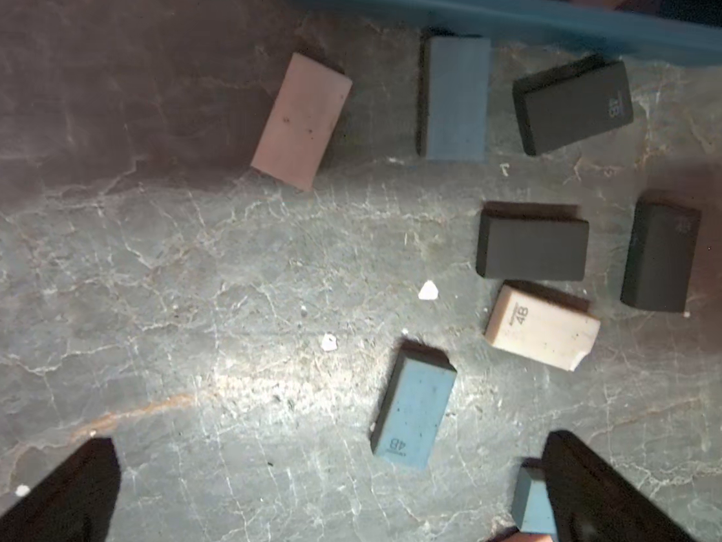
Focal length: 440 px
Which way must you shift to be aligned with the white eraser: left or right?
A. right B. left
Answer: A.
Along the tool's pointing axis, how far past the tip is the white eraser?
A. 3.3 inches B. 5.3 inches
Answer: A.
